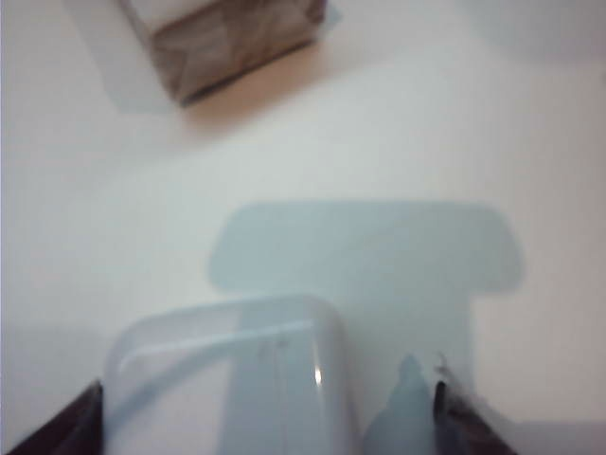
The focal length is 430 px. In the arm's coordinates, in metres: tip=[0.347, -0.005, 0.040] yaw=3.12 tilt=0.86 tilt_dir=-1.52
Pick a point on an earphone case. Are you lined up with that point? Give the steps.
Earphone case: pixel (228, 380)
Where the gripper would land if it went straight down: (269, 401)
Offset right in the image ≈ -0.008 m
Offset up in the image ≈ 0.005 m
Image right, in the arm's axes = (cos(yaw), sin(yaw)) = (cos(3.12), sin(3.12)) = (-1.000, 0.022)
Image up, in the arm's axes = (-sin(yaw), cos(yaw)) = (-0.022, -1.000)
Move = offset right · image right + offset up · image up = -0.008 · (-1.000, 0.022) + 0.005 · (-0.022, -1.000) = (0.008, -0.005) m
Goal = tip + move = (0.347, -0.005) + (0.008, -0.005) = (0.355, -0.010) m
Length of the move = √(0.008² + (-0.005)²) = 0.009 m
Lined up (within 0.02 m)? 0.009 < 0.02, so yes
